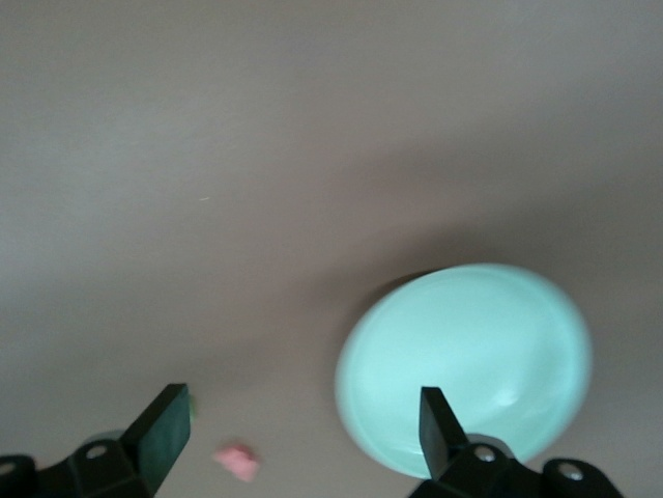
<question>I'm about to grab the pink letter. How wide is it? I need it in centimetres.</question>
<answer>4.1</answer>
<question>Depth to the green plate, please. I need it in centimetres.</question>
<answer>33.8</answer>
